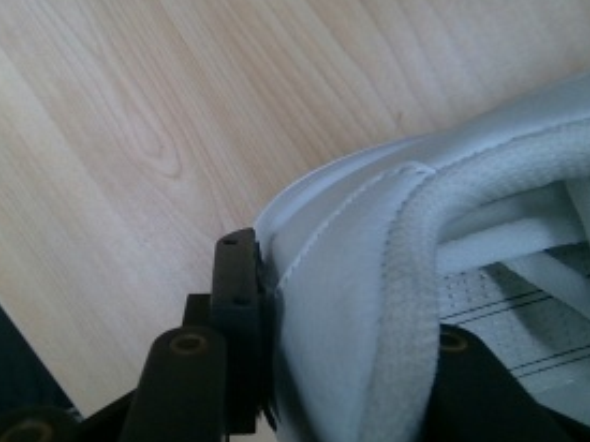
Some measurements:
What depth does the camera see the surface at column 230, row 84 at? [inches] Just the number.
8.7
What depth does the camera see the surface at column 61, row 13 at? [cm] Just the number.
21.5
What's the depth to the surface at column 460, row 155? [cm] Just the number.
8.9
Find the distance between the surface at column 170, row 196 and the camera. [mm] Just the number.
226
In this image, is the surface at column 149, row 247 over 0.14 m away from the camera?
Yes.
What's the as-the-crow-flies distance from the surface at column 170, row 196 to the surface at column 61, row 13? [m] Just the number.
0.101
